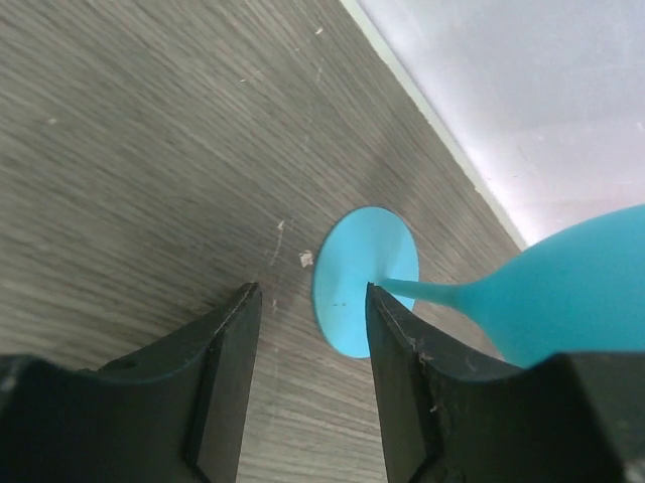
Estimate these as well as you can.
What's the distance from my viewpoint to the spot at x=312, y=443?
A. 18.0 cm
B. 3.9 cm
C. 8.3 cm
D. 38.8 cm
A

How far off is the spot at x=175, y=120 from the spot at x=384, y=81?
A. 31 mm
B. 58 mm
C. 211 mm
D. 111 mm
D

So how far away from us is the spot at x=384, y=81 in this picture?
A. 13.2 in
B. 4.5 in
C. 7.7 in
C

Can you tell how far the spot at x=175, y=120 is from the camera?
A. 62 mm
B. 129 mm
B

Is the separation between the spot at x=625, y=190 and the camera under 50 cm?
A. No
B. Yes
B

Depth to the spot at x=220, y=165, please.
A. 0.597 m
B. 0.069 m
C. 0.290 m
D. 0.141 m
D

